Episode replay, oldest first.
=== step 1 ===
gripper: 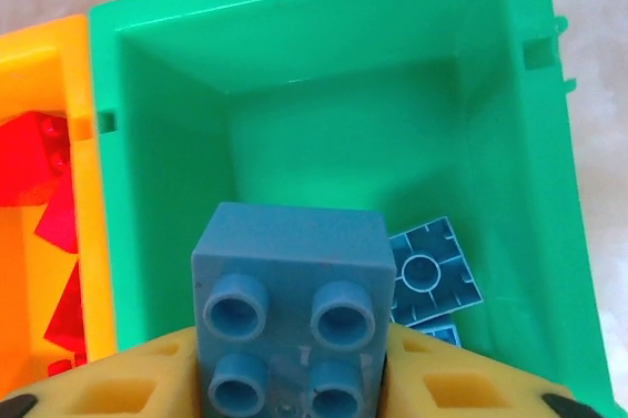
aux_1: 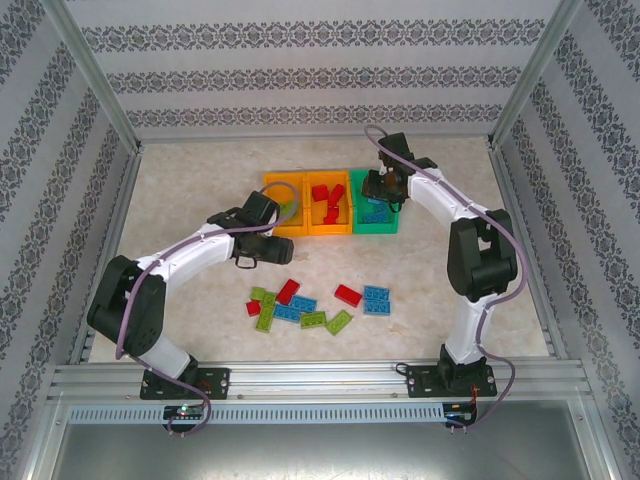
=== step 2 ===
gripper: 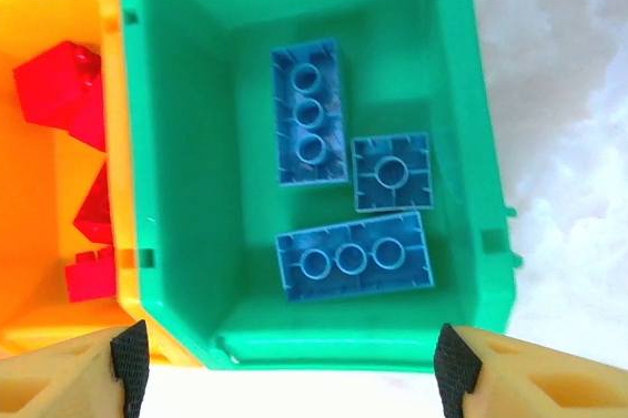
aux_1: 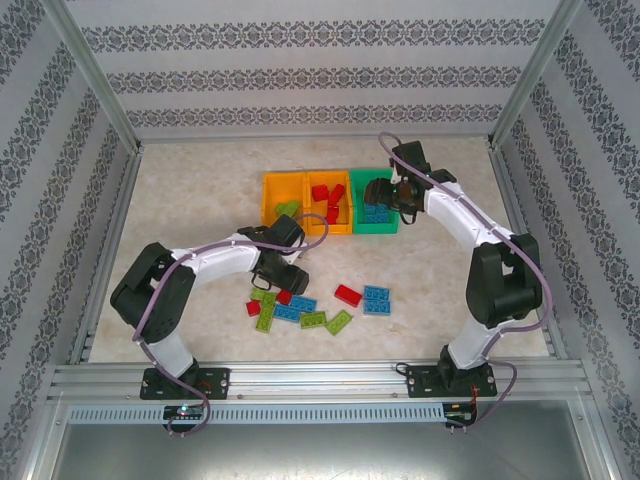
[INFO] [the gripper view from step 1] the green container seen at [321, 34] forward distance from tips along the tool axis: 7.8 centimetres.
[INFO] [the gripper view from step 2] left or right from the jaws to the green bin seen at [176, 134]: Left.
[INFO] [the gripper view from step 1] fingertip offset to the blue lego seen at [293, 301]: 0.0 centimetres right, 2.6 centimetres up, 1.6 centimetres back.
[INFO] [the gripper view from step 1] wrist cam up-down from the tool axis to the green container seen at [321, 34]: 5.4 centimetres up.
